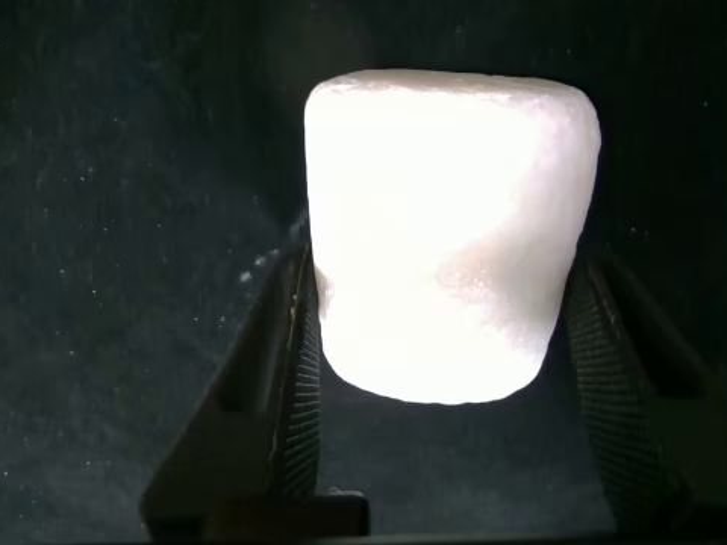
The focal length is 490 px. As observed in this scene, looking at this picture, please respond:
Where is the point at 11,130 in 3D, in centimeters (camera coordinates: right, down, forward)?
(-8.6, -3.5, 12.5)

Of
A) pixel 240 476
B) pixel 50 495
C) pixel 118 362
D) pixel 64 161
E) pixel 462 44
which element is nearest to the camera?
pixel 240 476

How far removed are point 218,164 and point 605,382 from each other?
0.334 feet

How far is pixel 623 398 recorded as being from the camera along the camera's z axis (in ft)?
0.284

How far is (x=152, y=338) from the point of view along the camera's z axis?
16.2cm

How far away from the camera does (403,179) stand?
3.96 inches

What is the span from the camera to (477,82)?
0.324ft

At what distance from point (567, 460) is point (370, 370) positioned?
103mm

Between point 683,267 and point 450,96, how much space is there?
8.4 centimetres

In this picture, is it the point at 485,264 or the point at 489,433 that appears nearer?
the point at 485,264

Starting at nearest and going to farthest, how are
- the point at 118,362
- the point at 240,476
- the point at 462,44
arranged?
the point at 240,476
the point at 462,44
the point at 118,362

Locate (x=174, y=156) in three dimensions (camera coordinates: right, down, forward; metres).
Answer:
(-0.046, -0.029, 0.124)

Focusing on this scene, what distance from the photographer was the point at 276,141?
4.69 inches

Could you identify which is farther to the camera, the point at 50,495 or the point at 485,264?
the point at 50,495

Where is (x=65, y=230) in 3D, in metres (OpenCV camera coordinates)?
(-0.082, -0.012, 0.141)

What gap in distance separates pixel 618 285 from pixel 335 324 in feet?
0.221

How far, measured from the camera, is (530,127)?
0.094 meters

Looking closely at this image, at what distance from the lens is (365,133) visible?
9.9 cm

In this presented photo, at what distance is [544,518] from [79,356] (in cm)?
19.4

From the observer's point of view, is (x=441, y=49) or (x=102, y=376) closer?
(x=441, y=49)

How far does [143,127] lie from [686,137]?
0.128 m

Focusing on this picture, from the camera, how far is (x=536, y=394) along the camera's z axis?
16.2 centimetres

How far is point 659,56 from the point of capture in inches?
3.85
